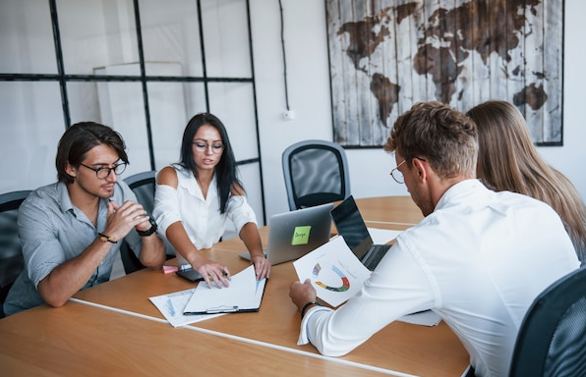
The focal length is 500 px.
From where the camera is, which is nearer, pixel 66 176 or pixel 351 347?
pixel 351 347

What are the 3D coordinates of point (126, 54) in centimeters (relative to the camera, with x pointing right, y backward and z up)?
(-119, -360, 96)

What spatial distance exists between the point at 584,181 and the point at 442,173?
296 centimetres

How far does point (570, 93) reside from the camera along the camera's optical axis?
11.6 feet

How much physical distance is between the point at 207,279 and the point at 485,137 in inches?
42.0

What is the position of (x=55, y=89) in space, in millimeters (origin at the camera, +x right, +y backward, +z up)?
(-1481, -3143, 616)

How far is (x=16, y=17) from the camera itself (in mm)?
2999

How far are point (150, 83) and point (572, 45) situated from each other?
9.94 feet

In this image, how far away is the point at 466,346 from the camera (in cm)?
114

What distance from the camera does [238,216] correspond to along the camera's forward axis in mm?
2343

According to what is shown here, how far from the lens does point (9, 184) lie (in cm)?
295

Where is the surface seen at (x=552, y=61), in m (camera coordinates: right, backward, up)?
(1.83, -3.54, 0.90)

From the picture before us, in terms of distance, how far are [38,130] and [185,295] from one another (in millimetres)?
1951

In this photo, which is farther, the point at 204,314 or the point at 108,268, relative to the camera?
the point at 108,268

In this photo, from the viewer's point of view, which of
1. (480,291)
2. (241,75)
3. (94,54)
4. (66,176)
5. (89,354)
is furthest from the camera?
(241,75)

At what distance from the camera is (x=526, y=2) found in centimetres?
355

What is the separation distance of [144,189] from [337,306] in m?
1.35

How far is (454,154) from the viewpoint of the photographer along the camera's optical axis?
1.16m

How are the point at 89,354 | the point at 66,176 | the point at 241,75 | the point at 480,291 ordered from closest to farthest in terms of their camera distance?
the point at 480,291 < the point at 89,354 < the point at 66,176 < the point at 241,75

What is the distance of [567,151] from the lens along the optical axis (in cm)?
361

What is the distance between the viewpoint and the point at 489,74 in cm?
376

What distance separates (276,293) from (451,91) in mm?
2771

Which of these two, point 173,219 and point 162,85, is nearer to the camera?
point 173,219
